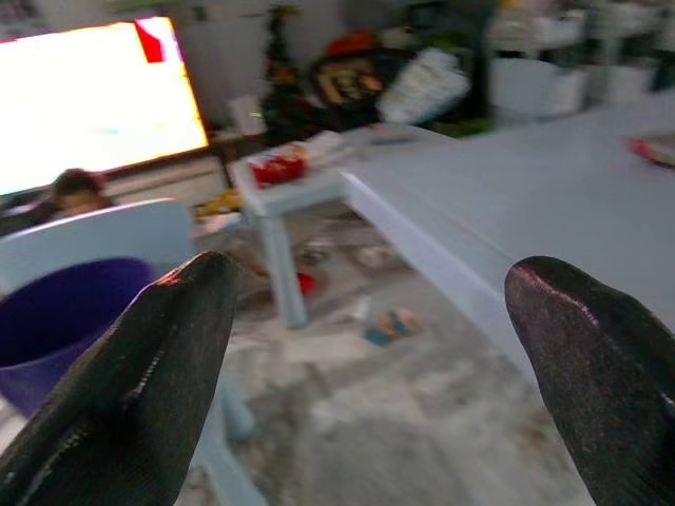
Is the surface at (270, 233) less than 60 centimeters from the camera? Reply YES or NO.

NO

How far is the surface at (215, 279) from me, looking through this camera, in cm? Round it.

9 centimeters, roughly.

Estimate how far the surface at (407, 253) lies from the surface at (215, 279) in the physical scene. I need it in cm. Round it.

My estimate is 30 centimeters.

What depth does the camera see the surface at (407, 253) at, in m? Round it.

Looks like 0.37 meters.

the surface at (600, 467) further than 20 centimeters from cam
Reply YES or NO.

NO

